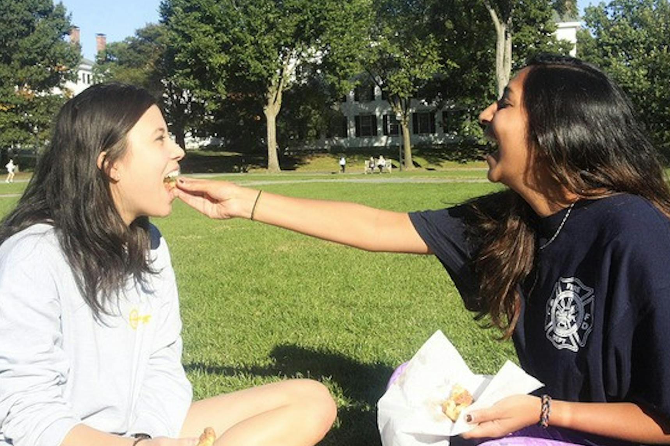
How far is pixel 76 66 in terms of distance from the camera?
5414 centimetres

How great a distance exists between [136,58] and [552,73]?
61.5 meters

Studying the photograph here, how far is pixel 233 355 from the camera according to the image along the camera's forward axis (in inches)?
206

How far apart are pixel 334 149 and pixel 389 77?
47.8ft

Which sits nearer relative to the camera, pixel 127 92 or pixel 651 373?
pixel 651 373

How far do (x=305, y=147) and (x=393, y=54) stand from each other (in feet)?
56.0

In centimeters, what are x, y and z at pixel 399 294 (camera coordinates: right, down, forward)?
(62, 69, 713)

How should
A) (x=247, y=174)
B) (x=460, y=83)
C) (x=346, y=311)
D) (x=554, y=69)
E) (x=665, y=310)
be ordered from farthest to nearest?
1. (x=460, y=83)
2. (x=247, y=174)
3. (x=346, y=311)
4. (x=554, y=69)
5. (x=665, y=310)

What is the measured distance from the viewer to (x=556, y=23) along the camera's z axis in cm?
5311

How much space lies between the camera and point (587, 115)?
2.42m

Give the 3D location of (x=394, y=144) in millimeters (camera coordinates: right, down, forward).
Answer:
(4940, -6500, 61136)

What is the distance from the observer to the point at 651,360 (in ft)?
7.07

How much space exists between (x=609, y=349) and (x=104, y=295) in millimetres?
1729

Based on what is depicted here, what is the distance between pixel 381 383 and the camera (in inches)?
182

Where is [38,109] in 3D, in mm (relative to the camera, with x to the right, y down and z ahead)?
(-19997, -7634, 49855)

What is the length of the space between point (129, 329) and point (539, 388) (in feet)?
5.10

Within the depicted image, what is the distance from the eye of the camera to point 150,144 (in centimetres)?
284

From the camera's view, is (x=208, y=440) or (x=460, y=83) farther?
(x=460, y=83)

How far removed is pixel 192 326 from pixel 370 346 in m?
1.68

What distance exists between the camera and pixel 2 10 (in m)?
50.3

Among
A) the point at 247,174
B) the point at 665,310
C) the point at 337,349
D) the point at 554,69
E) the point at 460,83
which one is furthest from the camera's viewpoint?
the point at 460,83

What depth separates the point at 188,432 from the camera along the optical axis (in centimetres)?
300

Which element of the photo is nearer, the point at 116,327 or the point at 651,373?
the point at 651,373
